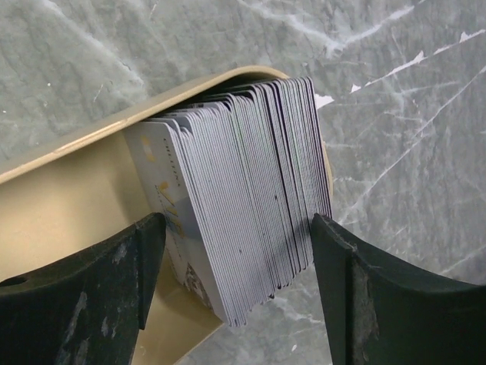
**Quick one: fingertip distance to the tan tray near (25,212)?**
The fingertips are 88 millimetres from the tan tray near (25,212).

